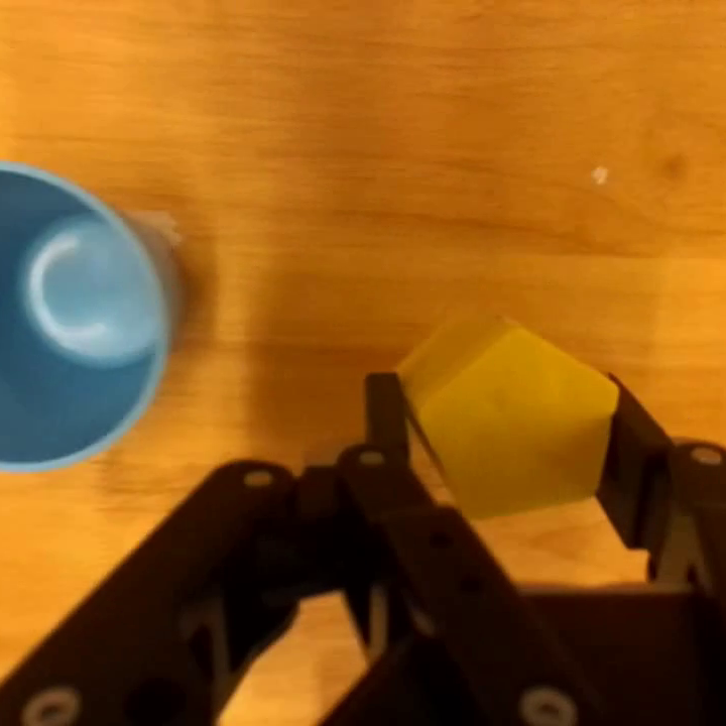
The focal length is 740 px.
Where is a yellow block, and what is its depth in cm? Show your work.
Pixel: (514, 406)
Endpoints: (421, 430), (617, 389)
Apparent span = √((617 - 421)² + (430 - 389)²) = 200 px
Real span ≈ 4.1 cm
Distance from the camera = focal length × real span / apparent span = 740 × 4.1 / 200 = 15.2 cm
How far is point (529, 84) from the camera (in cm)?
26.6
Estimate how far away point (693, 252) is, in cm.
28.0
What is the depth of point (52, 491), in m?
0.288
